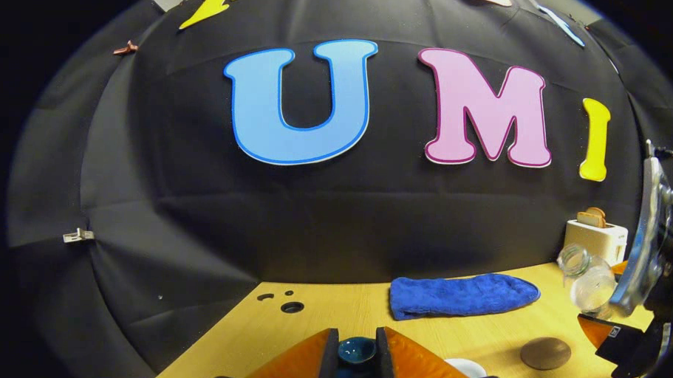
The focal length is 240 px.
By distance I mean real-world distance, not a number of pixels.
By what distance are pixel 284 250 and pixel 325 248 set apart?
0.336 ft

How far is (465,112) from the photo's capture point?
16.40 inches

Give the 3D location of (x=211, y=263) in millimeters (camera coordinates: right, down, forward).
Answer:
(-344, 212, 556)

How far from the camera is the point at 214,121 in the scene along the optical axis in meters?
0.466

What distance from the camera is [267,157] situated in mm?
463

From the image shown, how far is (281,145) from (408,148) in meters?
0.244

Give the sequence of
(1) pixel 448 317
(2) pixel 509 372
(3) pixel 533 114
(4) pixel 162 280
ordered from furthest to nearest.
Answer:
1. (4) pixel 162 280
2. (3) pixel 533 114
3. (1) pixel 448 317
4. (2) pixel 509 372

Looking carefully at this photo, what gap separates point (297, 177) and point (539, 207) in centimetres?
58.3

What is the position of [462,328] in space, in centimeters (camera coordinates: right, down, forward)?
(21.9, 27.2, 30.7)

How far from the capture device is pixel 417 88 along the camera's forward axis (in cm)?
42.4

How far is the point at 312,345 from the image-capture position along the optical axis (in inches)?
4.05

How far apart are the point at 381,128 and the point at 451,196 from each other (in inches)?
8.39

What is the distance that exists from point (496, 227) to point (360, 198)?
332mm

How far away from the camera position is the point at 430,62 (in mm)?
409

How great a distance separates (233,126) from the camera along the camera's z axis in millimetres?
459

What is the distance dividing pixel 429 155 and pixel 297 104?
281mm

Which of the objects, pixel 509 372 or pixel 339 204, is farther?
pixel 339 204

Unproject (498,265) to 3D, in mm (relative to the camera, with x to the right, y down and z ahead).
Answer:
(417, 211, 484)

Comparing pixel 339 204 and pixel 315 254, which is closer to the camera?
pixel 339 204

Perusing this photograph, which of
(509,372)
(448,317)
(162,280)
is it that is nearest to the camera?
(509,372)

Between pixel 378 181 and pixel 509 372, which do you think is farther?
pixel 378 181

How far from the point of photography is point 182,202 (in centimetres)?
51.7

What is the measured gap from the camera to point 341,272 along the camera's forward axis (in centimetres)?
55.1
